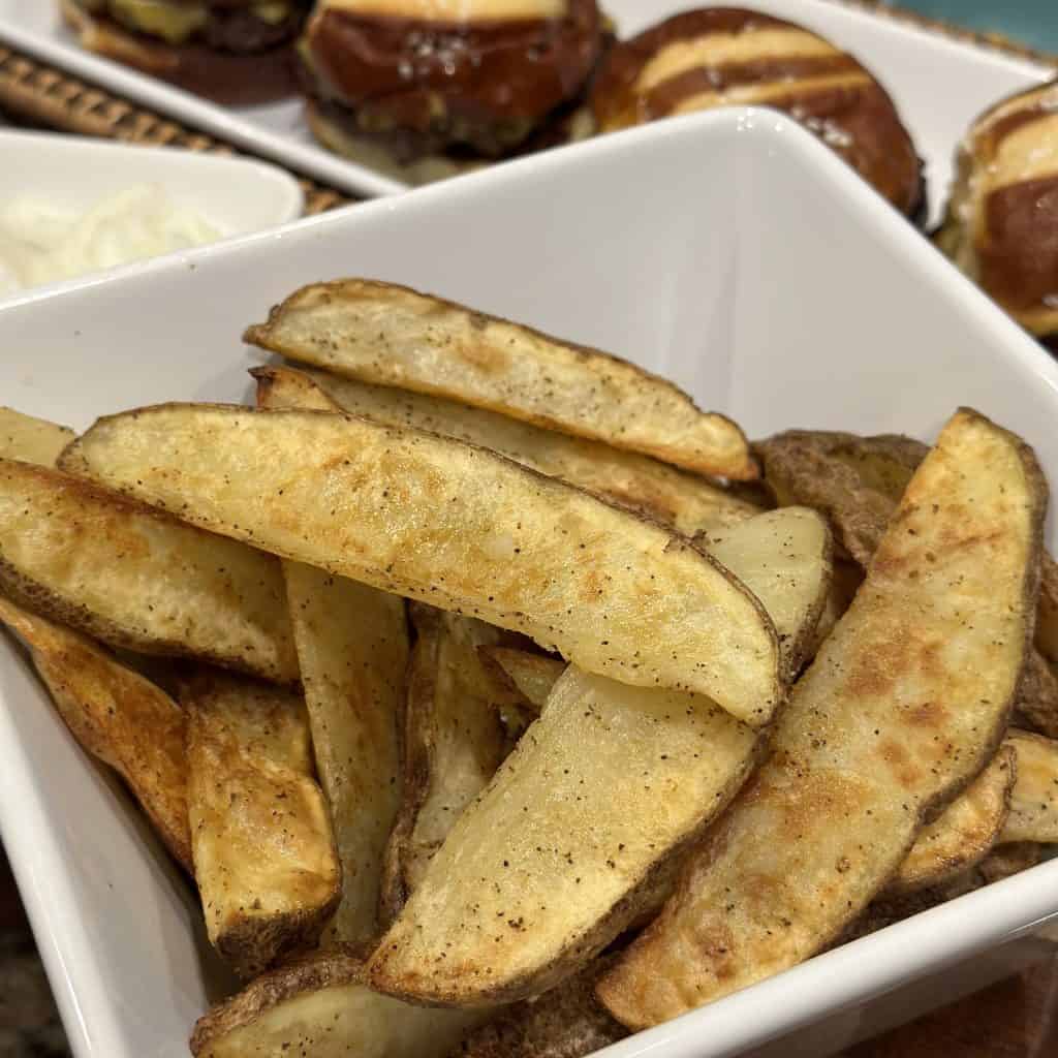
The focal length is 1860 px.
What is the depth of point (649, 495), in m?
0.264
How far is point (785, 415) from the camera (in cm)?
31.0
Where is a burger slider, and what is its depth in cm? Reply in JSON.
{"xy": [769, 81], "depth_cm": 38.7}
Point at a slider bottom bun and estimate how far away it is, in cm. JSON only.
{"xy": [428, 162], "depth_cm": 41.3}
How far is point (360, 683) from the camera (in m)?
0.253
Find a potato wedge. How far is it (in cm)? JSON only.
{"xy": [454, 536], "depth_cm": 24.0}
